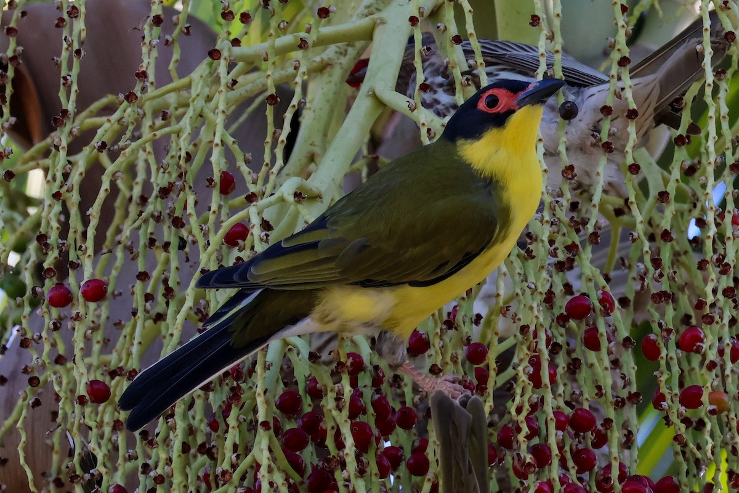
(1) Need depth of the green bird at 377,249 from the camera.
Solution: It's roughly 60.6 cm from the lens.
